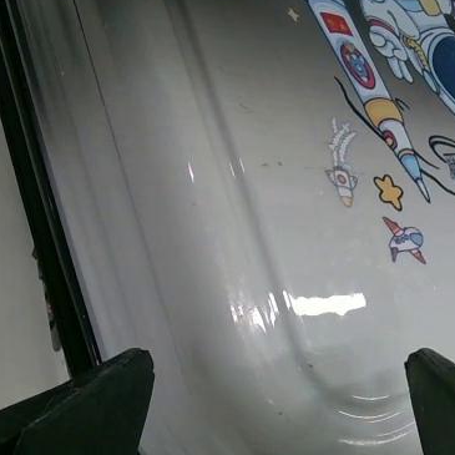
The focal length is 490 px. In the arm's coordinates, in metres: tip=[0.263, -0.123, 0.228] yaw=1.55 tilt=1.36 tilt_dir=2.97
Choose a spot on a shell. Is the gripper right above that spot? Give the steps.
Shell: at (394, 236)
Where the gripper would land: (276, 346)
Error right in the picture: about 0.053 m
Error up in the picture: about 0.054 m
Picture right, in the arm's axes = (cos(yaw), sin(yaw)) = (cos(1.55), sin(1.55)) = (0.021, 1.000)
Picture up, in the arm's axes = (-sin(yaw), cos(yaw)) = (-1.000, 0.021)
Move = error right * picture right + error up * picture up = 0.053 * (0.021, 1.000) + 0.054 * (-1.000, 0.021) = (-0.053, 0.054) m
Target = tip + move = (0.263, -0.123) + (-0.053, 0.054) = (0.210, -0.069) m
Length of the move = sqrt((-0.053)^2 + 0.054^2) = 0.076 m
Lined up (within 0.02 m)? 0.076 >= 0.02, so no
